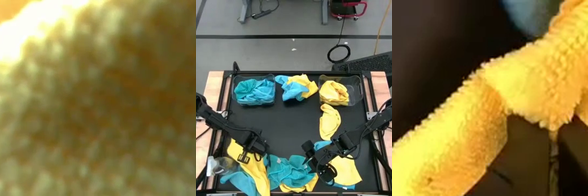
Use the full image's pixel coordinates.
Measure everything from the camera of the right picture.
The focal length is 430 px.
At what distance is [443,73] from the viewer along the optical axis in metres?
0.15

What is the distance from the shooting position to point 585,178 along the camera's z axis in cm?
7.2

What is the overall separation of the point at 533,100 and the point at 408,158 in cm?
3.4

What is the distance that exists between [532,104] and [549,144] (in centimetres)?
1.3

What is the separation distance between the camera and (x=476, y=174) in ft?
0.34

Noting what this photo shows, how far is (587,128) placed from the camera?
0.10 meters

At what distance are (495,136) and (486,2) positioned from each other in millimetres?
54

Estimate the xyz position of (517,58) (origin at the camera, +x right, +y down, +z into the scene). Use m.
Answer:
(0.007, -0.009, 0.099)

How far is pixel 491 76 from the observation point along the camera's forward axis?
100 millimetres

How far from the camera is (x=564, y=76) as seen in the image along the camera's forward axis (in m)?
0.10

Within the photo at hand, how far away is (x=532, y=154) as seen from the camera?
0.268 feet

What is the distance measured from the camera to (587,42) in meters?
0.10

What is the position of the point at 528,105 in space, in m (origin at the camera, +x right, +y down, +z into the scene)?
(0.009, 0.002, 0.098)

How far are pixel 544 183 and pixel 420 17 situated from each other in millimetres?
86

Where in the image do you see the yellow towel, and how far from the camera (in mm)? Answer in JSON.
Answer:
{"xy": [538, 90], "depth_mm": 97}
